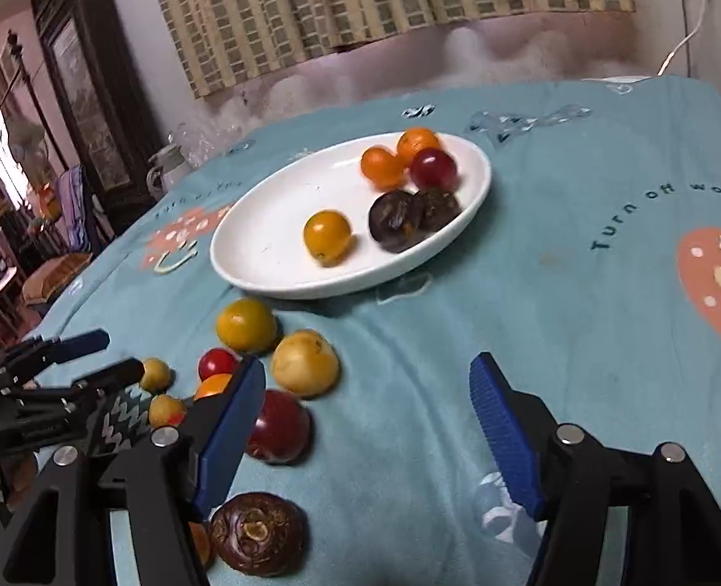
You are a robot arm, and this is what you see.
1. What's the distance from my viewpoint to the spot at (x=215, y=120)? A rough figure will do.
about 1.33 meters
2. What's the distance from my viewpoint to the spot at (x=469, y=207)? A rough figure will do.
about 0.24 meters
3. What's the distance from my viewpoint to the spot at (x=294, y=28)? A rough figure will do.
about 0.87 meters
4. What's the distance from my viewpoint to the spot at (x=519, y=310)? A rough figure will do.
about 0.21 meters
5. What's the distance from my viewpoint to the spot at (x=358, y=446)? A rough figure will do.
about 0.18 meters
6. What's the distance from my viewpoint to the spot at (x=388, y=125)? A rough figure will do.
about 0.51 meters
